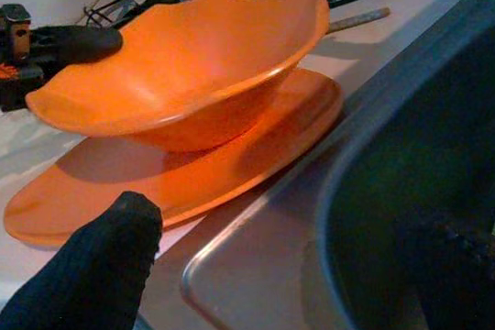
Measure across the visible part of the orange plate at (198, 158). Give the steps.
Real span ~ 23.5 cm
Opposite edges: (5, 223), (338, 112)
Span in pixels = sqrt((338 - 5)**2 + (223 - 112)**2) = 351 px
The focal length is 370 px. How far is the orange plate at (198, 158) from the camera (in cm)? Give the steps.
Distance from the camera = focal length * real span / span in pixels = 370 * 23.5 / 351 = 24.8 cm
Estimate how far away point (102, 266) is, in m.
0.072
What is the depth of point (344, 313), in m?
0.121
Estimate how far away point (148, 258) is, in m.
0.093
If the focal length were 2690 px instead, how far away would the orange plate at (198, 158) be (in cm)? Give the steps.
Distance from the camera = focal length * real span / span in pixels = 2690 * 23.5 / 351 = 180.1 cm
